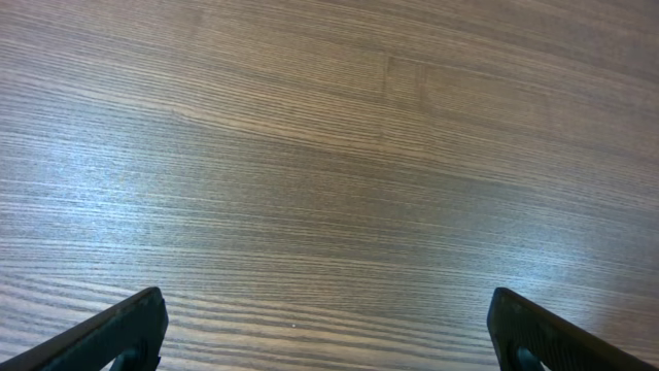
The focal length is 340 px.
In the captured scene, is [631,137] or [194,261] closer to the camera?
[194,261]

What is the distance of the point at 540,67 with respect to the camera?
1.110 feet

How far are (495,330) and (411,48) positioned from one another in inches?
10.89

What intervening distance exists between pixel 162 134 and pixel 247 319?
145 mm

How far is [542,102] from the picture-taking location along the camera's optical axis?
0.327 meters

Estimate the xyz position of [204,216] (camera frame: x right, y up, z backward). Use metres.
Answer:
(-0.089, -0.021, -0.234)

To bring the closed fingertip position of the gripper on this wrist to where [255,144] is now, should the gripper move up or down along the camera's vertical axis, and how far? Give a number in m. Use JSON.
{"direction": "up", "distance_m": 0.065}

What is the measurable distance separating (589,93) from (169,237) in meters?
0.418

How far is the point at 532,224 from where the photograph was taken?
0.290m

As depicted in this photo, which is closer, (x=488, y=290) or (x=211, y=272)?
(x=211, y=272)

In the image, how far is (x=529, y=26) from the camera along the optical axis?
1.148 ft

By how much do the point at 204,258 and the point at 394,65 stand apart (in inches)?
8.91

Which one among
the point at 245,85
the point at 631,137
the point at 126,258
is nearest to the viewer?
the point at 126,258

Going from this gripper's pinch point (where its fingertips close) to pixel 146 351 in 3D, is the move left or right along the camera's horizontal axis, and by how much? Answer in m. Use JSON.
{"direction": "left", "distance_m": 0.047}

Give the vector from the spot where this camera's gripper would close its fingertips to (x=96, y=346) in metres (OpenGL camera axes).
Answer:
(-0.047, 0.001, 0.028)

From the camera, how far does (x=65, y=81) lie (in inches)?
9.34

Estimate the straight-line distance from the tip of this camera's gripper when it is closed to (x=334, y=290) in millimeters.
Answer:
151

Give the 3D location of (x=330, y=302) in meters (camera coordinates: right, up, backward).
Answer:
(-0.001, -0.083, -0.238)

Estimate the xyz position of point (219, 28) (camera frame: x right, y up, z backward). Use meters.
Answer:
(-0.091, 0.130, -0.274)

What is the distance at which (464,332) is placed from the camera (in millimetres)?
253

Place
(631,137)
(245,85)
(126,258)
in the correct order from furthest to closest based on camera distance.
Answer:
(631,137), (245,85), (126,258)

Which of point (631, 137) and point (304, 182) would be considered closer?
point (304, 182)

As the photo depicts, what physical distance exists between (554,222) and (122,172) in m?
0.352

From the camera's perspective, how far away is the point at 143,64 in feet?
0.828

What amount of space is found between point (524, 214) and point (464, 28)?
19.0 cm

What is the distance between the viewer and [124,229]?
221 millimetres

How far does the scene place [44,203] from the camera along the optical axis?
0.215 metres
